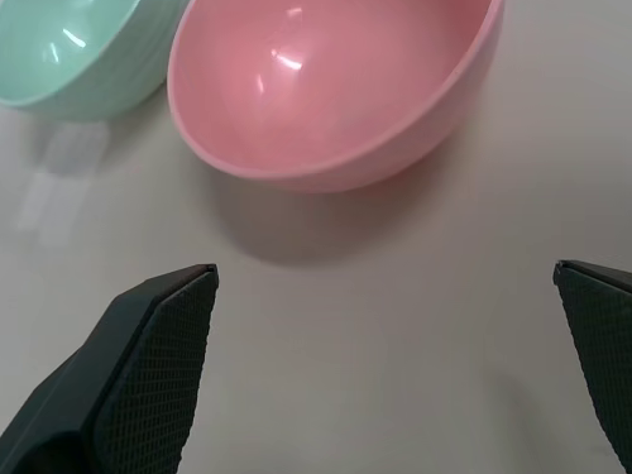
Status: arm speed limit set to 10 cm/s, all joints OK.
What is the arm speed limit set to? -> The arm speed limit is set to 10 cm/s.
What's the range from the camera to the green bowl at (70, 18)? Give it in cm. Return JSON. -> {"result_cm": 32.4}
Checking: how far is point (152, 57) from the green bowl at (70, 18)? Give it in cm. Return JSON. -> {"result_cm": 10.5}
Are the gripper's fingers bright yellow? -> No, the gripper's fingers are dark, nearly black.
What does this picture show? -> Two glossy bowls, one pink and one pale mint green, sit on a pale surface, with a dark gripper's two fingers at the lower edges.
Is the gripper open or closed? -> It's open.
I want to know how far the pink bowl at (335, 56) is from the camera. Give it in cm. Return JSON. -> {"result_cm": 23.0}
What's the camera depth reading for point (264, 268)? Give it in cm. Return JSON. -> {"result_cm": 22.0}
